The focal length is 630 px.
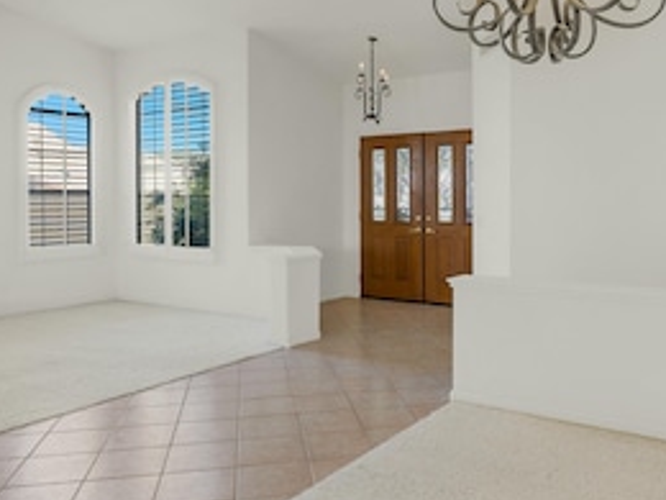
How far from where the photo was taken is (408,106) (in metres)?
7.42

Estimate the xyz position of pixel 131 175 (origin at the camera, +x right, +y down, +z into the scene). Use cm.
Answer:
(-231, -92, 761)

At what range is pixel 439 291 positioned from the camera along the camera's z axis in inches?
292

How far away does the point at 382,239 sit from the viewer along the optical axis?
7.81 metres

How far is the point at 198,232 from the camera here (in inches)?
277

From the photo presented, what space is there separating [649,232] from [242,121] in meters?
4.09

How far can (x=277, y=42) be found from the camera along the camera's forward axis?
678cm

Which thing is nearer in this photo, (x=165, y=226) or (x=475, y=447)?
(x=475, y=447)

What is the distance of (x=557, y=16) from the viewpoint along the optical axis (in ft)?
6.95

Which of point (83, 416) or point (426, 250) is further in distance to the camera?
point (426, 250)

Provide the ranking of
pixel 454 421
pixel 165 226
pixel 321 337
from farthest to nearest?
pixel 165 226
pixel 321 337
pixel 454 421

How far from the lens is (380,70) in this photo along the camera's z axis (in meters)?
7.09

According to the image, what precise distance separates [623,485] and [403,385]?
1781 mm

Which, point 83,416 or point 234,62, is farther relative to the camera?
point 234,62

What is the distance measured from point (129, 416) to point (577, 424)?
260 centimetres

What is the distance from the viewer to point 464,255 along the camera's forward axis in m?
7.22

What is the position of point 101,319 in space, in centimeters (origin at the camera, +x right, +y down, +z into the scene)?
(-230, 66, 673)

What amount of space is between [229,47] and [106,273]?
10.2 ft

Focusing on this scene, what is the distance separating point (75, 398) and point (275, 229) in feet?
10.2

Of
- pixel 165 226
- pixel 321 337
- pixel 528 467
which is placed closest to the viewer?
pixel 528 467

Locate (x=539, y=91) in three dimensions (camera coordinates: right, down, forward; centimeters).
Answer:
(160, -123, 458)

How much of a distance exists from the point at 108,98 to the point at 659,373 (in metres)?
6.68

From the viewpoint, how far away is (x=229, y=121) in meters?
6.65
